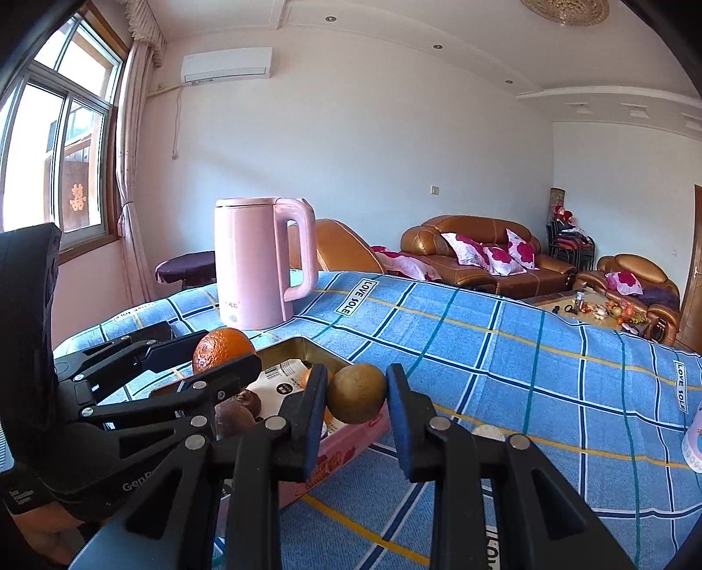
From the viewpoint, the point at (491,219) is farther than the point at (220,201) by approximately 8 ft.
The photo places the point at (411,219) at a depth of 9 ft.
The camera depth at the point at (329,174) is 7 ft.
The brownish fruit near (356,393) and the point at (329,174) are 8 ft apart.
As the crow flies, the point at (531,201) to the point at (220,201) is 14 ft.
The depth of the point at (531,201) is 10 ft.
